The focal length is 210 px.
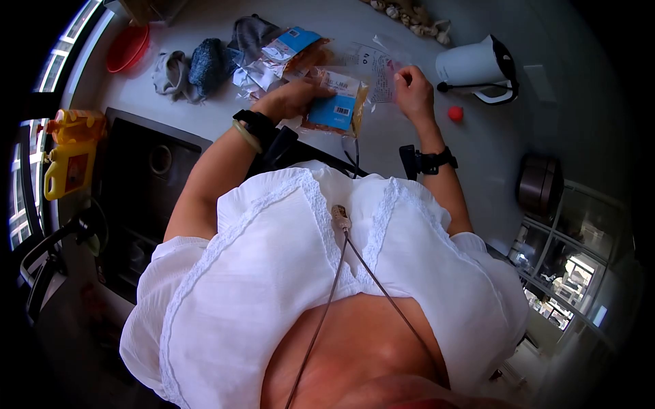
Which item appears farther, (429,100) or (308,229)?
(429,100)

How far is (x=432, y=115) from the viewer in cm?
30.8

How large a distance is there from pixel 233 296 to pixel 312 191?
0.352 ft

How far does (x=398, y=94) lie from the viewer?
12.42 inches

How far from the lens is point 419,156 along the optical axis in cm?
36.0

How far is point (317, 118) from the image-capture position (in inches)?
14.23

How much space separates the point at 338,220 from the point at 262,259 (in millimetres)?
83

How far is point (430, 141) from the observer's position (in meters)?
0.31

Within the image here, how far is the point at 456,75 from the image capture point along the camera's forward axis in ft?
1.43

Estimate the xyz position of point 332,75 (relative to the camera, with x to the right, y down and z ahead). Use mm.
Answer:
(9, -269, 350)

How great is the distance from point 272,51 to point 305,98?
0.601ft

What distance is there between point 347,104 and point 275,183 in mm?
254

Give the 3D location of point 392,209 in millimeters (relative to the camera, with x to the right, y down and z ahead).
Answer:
(61, -2, 193)

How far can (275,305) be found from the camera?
0.13 metres

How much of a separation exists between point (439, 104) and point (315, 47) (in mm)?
422

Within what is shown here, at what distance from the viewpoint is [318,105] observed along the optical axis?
362mm

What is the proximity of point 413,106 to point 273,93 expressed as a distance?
23.4cm

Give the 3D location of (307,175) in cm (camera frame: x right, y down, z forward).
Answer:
(-1.9, -3.2, 18.4)

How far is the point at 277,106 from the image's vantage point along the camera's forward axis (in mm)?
298
